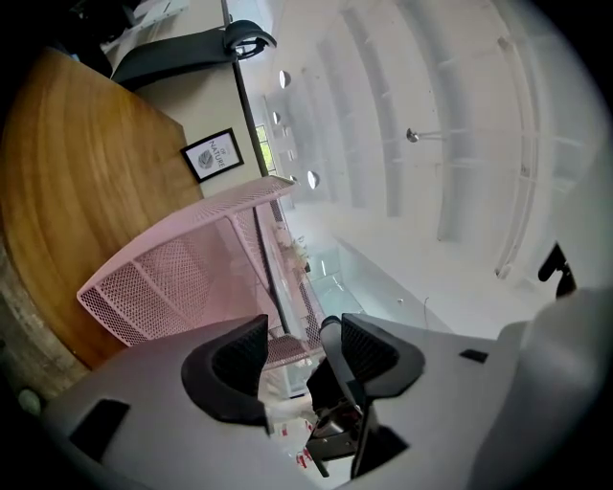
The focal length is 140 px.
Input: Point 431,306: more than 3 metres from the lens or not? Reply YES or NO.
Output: NO
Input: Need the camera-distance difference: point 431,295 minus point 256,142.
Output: 0.88 metres
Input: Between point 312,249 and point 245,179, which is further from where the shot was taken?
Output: Point 312,249
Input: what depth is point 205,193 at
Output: 0.51 metres
